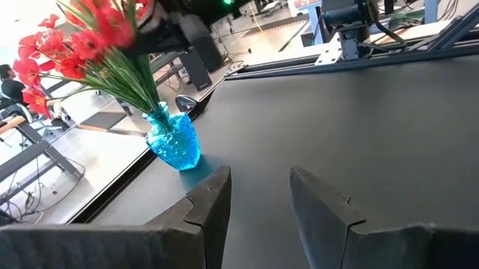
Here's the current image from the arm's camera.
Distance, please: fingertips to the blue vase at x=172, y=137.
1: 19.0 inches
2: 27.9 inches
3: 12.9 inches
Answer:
3: 12.9 inches
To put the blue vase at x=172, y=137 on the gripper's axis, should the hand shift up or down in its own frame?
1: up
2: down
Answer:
2: down
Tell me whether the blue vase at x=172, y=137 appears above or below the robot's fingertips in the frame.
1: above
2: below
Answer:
1: above
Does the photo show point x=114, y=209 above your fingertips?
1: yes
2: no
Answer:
2: no
